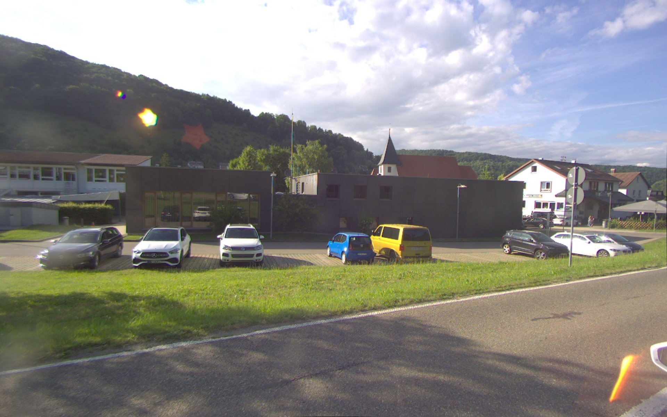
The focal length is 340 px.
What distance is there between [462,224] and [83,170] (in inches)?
1749

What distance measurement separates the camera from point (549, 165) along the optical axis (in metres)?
55.4

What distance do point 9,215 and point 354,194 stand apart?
28397 mm

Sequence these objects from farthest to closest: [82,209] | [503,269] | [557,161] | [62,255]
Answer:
1. [557,161]
2. [82,209]
3. [62,255]
4. [503,269]

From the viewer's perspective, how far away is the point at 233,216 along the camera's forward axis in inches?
1017

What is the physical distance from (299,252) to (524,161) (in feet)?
174

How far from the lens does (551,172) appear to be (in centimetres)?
5478

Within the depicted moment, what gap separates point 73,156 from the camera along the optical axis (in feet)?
141

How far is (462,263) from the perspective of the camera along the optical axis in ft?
39.1

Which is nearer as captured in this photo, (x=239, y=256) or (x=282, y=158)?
(x=239, y=256)

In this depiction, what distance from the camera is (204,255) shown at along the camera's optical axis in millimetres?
17450

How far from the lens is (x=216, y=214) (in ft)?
82.9

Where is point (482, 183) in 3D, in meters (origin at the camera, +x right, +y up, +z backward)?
(14.83, 2.69, -34.55)

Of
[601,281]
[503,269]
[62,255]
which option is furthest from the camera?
[62,255]

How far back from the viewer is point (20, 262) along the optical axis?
46.3 feet

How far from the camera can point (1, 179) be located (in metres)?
39.4

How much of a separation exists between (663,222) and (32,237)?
208 feet

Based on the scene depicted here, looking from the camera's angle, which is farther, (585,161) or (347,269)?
(585,161)

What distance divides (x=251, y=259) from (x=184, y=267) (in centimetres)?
343

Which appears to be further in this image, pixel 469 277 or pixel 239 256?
pixel 239 256

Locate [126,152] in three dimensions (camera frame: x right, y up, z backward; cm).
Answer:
(-3057, 824, -4991)

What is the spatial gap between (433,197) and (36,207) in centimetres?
3401

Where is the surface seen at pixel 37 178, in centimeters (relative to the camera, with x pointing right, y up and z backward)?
(-3522, 368, -4036)
